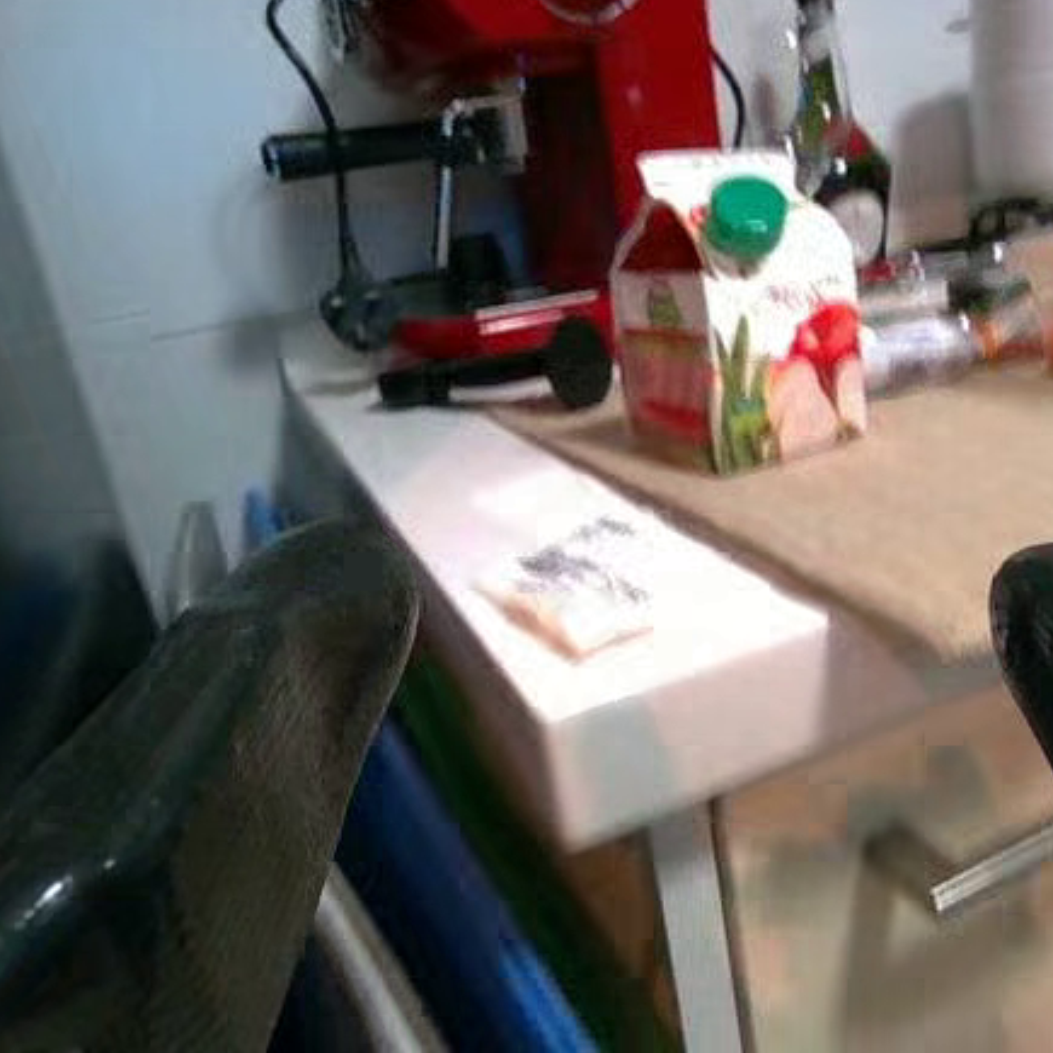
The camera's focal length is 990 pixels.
Looking at a transparency of this image from its reverse side, is the carton at 741,364 to the left or right?
left

Does moving the black portafilter leftward, as the camera sees it, eat into the gap between it and the drawer handle?
no

Suppose the drawer handle is to be moved into the black portafilter's column of the photo. Is the needed shift toward the right?
no

If you set aside whichever of the black portafilter and the drawer handle is farther from the camera, is the drawer handle what remains?
yes

Which of the drawer handle or the black portafilter would a ball rolled straight from the camera at constant speed hit first, if aimed at each in turn?
the drawer handle

